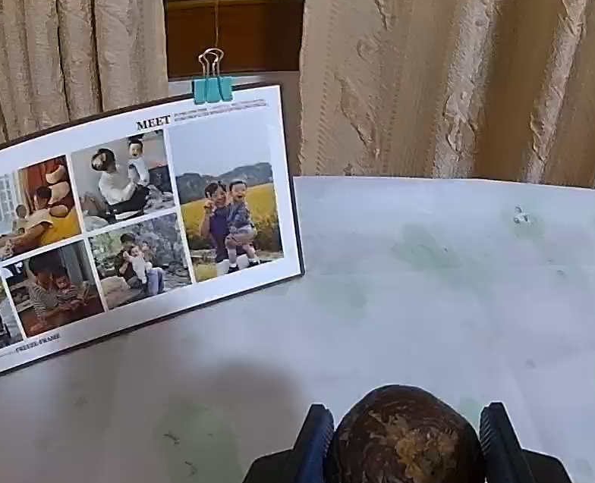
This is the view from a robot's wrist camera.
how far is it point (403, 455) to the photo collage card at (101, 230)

25.0 cm

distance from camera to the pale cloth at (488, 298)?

32.4 cm

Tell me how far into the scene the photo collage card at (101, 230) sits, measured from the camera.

28.6 cm

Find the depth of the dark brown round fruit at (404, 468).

9.3 cm

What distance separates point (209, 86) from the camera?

28.8 cm

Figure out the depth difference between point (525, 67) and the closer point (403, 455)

47.1 cm

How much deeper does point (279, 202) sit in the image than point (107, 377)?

5.4 cm

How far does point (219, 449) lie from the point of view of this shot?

23.3 cm

